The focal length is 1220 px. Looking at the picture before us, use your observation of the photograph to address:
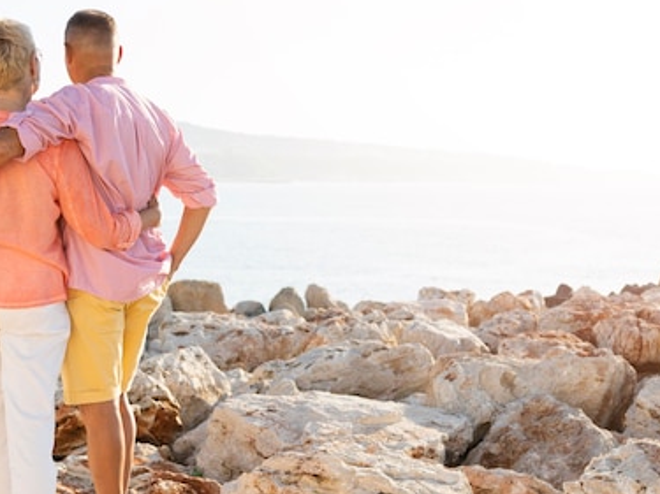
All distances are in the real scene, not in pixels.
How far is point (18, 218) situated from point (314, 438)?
6.81 ft

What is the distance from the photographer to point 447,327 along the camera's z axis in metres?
8.60

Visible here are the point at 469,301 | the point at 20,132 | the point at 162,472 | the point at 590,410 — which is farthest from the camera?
the point at 469,301

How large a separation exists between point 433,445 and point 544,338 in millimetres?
2314

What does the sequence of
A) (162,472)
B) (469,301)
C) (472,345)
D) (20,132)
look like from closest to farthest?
1. (20,132)
2. (162,472)
3. (472,345)
4. (469,301)

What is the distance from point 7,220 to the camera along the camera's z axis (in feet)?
11.1

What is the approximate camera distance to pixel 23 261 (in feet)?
11.1

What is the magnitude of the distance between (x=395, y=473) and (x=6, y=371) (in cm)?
147

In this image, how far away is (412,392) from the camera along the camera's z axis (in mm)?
6735

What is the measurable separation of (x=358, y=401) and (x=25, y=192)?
104 inches

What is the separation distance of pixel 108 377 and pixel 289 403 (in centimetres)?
210

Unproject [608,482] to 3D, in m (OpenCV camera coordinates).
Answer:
(0.96, 0.82, 4.20)

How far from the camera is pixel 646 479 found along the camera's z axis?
419 centimetres

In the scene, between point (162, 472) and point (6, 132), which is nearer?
point (6, 132)

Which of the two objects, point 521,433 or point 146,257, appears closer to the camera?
point 146,257

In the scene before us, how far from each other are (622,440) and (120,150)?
3103 mm

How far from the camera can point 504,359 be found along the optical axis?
634 centimetres

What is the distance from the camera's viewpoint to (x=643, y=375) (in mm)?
7364

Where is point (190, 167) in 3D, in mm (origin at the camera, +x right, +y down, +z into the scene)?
(-429, -244, 3758)

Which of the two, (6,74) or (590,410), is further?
(590,410)

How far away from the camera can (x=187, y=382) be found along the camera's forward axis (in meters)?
6.24

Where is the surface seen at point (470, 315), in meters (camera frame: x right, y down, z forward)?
(1.50, 0.73, 12.97)

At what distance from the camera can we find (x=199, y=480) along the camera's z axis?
15.7 feet
